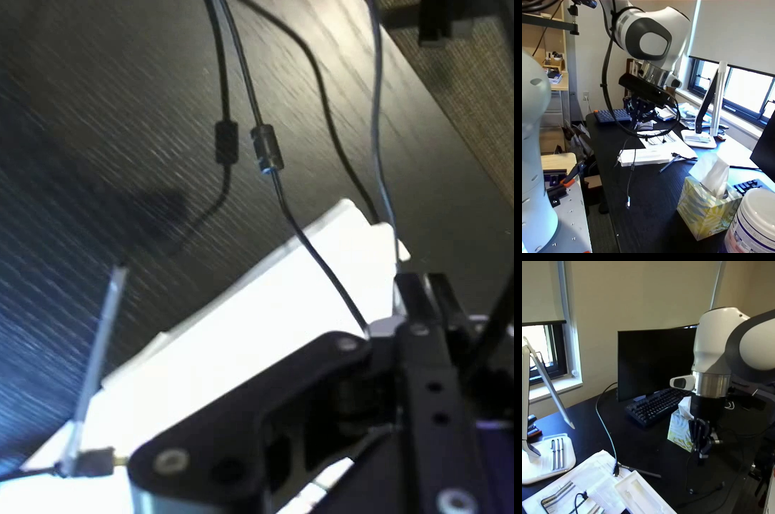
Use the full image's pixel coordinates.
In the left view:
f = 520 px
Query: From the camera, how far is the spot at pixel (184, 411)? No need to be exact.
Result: 391 millimetres
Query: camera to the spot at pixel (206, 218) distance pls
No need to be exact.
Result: 346 millimetres
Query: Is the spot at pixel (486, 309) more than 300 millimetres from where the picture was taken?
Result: yep
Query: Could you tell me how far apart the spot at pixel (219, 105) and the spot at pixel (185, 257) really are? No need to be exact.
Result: 99 millimetres
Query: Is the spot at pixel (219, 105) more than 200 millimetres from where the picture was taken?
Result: yep
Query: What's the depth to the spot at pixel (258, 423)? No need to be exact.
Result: 95 millimetres
